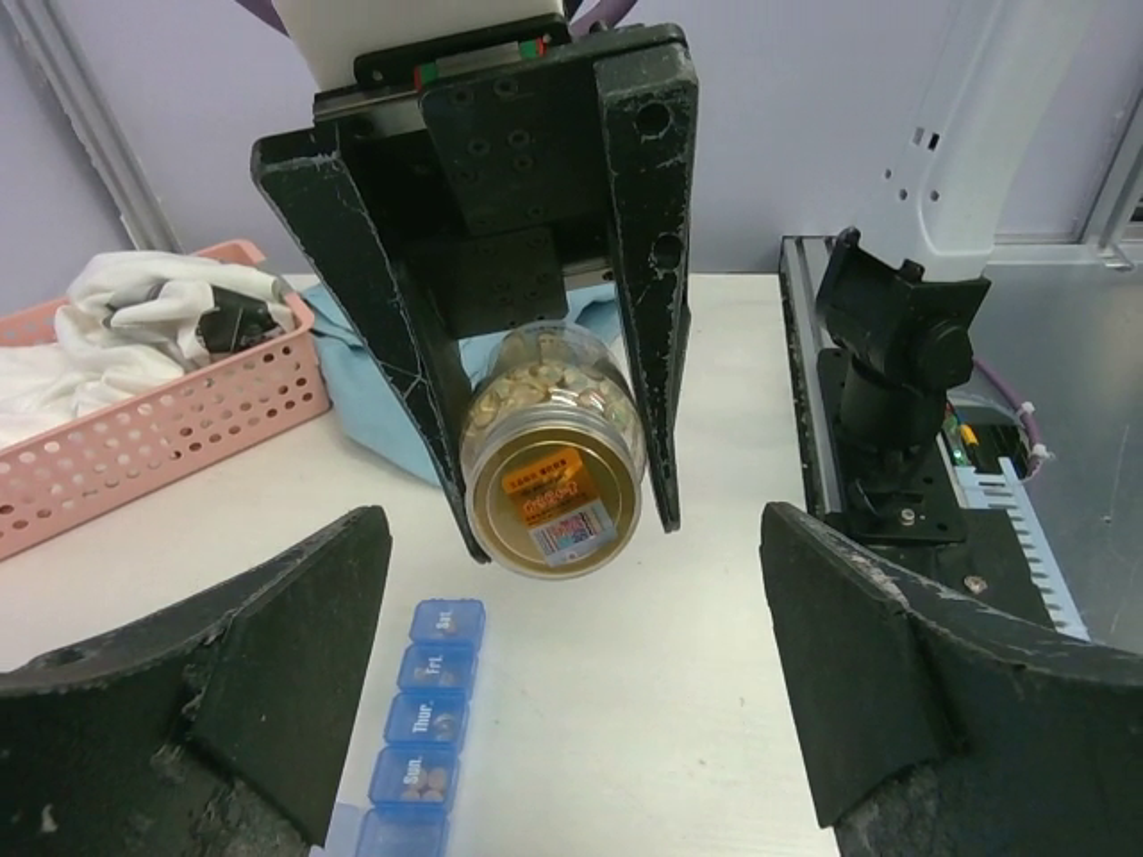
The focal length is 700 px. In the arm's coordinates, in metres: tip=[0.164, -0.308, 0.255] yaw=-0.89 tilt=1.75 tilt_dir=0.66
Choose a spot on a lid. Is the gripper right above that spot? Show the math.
Lid: at (554, 499)
Going straight down, the gripper lands at: (576, 544)
Gap right in the picture ≈ -0.004 m
Gap up in the picture ≈ 0.007 m
Picture right, in the arm's axes = (cos(yaw), sin(yaw)) = (cos(-0.89), sin(-0.89)) = (0.629, -0.777)
Picture up, in the arm's axes = (-sin(yaw), cos(yaw)) = (0.777, 0.629)
Move = gap right * picture right + gap up * picture up = -0.004 * (0.629, -0.777) + 0.007 * (0.777, 0.629) = (0.003, 0.008) m
Target = tip + move = (0.164, -0.308) + (0.003, 0.008) = (0.167, -0.300) m
Distance to move = sqrt(0.003^2 + 0.008^2) = 0.009 m
Lined up (within 0.02 m)? 0.009 < 0.02, so yes
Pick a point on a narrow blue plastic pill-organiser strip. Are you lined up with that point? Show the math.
Narrow blue plastic pill-organiser strip: at (418, 766)
Going straight down, the gripper lands at: (576, 544)
Gap right in the picture ≈ -0.102 m
Gap up in the picture ≈ 0.048 m, after correcting for the viewing angle (in raw pixels, the point is below the landing spot)
Picture right, in the arm's axes = (cos(yaw), sin(yaw)) = (cos(-0.89), sin(-0.89)) = (0.629, -0.777)
Picture up, in the arm's axes = (-sin(yaw), cos(yaw)) = (0.777, 0.629)
Move = gap right * picture right + gap up * picture up = -0.102 * (0.629, -0.777) + 0.048 * (0.777, 0.629) = (-0.027, 0.109) m
Target = tip + move = (0.164, -0.308) + (-0.027, 0.109) = (0.137, -0.199) m
Distance to move = sqrt((-0.027)^2 + 0.109^2) = 0.112 m
Lined up (within 0.02 m)? 0.112 >= 0.02, so no
